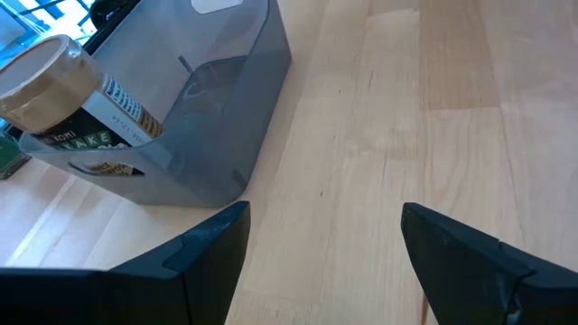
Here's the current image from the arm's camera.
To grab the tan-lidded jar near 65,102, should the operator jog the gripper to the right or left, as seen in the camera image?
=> Left.
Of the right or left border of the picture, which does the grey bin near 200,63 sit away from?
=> Right.
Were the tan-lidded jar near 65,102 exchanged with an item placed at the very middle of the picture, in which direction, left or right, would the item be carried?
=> Left.
